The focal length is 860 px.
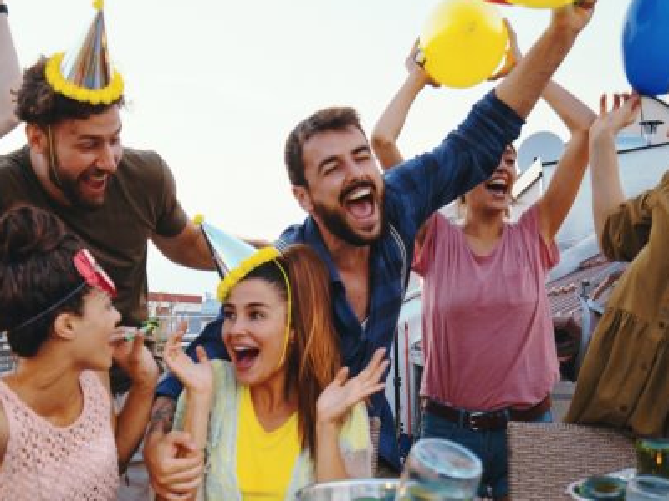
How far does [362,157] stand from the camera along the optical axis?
8.33 feet

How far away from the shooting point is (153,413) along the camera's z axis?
2155mm

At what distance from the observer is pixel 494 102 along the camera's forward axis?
2703mm

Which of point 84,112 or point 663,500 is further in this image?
point 84,112

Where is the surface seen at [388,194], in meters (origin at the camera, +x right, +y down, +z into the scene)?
(0.16, -0.17, 2.67)

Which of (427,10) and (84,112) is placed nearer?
(84,112)

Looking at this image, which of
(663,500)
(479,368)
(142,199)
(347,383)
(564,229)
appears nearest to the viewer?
(663,500)

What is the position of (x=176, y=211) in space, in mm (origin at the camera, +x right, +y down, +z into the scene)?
(-514, -127, 2764)

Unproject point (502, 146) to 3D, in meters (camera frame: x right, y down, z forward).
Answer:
(0.51, -0.32, 2.71)

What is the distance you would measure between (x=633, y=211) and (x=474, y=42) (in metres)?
1.31

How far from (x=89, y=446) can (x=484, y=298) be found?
5.32ft

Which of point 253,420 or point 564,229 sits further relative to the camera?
point 564,229

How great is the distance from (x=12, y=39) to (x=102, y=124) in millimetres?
721

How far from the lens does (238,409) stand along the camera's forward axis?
2.21 metres

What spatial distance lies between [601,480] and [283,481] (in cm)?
105

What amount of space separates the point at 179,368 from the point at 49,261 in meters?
0.41

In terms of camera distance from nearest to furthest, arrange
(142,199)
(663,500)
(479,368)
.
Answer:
(663,500) < (142,199) < (479,368)

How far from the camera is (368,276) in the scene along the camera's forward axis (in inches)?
103

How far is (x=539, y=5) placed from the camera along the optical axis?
2568 mm

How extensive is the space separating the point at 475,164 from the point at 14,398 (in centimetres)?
154

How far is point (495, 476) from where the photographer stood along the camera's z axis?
9.98ft

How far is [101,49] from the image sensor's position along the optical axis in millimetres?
2401

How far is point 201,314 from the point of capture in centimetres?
540
